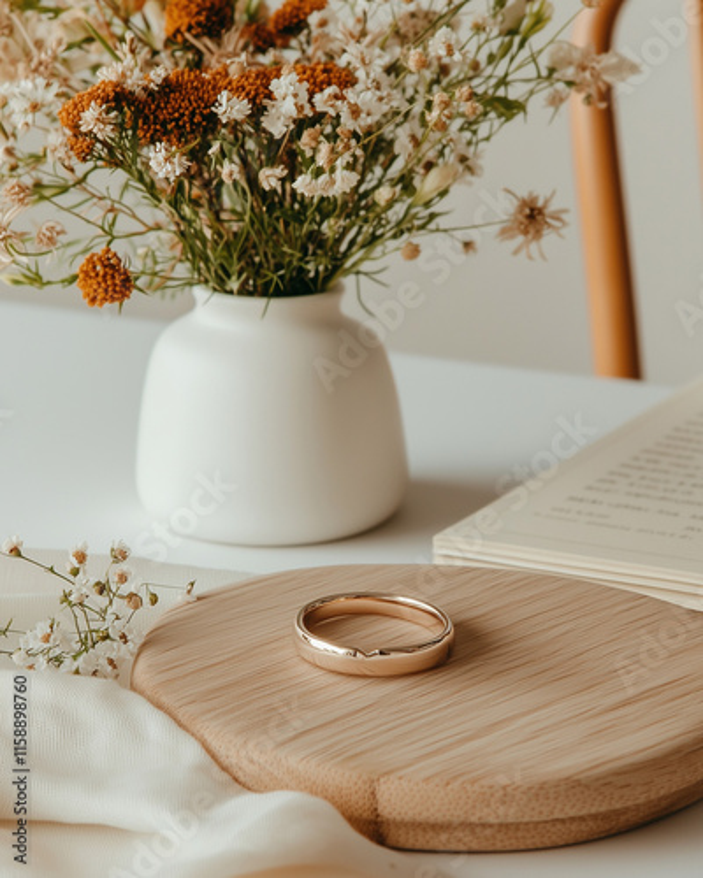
Could you tell me whether the white ceramic vase at (x=271, y=422) would fit into a gap 17 cm wide?
=> Yes
Need the white flower at (x=589, y=69)'s length. Roughly is fine.
=> Around 3 cm
